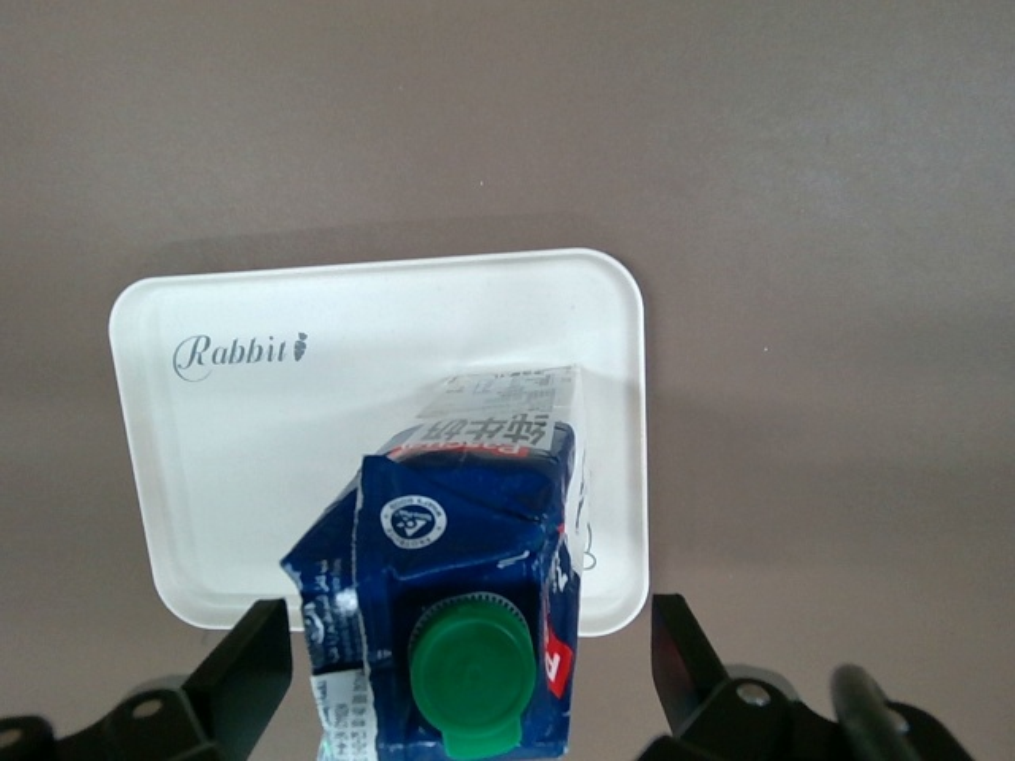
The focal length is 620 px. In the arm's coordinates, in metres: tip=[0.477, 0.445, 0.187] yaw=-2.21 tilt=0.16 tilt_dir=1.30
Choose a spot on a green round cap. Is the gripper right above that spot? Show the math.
Green round cap: at (473, 682)
Spot straight below the gripper: (471, 606)
Error right in the picture: about 0.004 m
Error up in the picture: about -0.009 m
Picture right, in the arm's axes = (cos(yaw), sin(yaw)) = (cos(-2.21), sin(-2.21)) = (-0.597, -0.803)
Picture up, in the arm's axes = (-sin(yaw), cos(yaw)) = (0.803, -0.597)
Move = error right * picture right + error up * picture up = 0.004 * (-0.597, -0.803) + (-0.009) * (0.803, -0.597) = (-0.010, 0.002) m
Target = tip + move = (0.477, 0.445) + (-0.010, 0.002) = (0.467, 0.447) m
Length of the move = sqrt((-0.010)^2 + 0.002^2) = 0.010 m
Lined up (within 0.02 m)? 0.010 < 0.02, so yes
